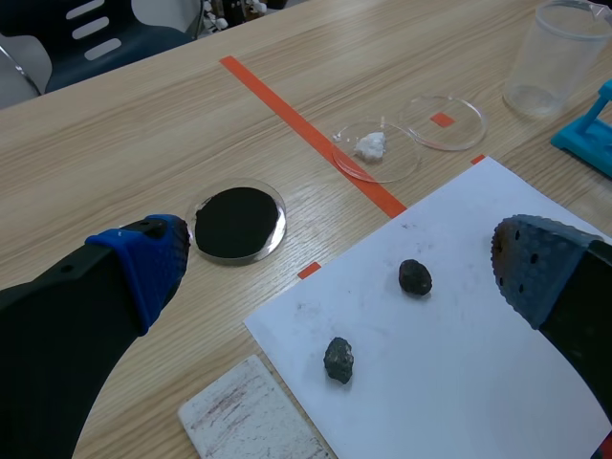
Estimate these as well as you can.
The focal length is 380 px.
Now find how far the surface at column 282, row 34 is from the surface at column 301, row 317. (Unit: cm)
42.0
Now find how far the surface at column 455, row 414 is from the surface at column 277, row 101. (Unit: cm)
35.7
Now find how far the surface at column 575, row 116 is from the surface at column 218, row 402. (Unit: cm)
46.9
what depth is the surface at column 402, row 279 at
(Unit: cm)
29.1
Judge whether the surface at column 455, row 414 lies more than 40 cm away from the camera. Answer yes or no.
no
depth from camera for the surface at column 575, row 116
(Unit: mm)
420
